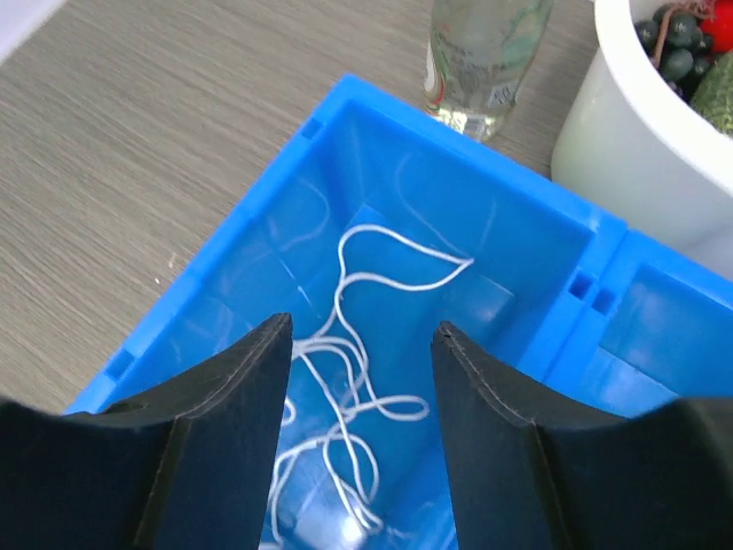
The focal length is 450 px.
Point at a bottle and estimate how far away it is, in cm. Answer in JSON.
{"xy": [485, 40], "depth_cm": 24.0}
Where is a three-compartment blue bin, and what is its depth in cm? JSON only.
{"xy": [556, 289], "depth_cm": 20.1}
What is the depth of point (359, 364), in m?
0.28
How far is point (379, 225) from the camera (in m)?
0.31
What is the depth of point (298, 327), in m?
0.29
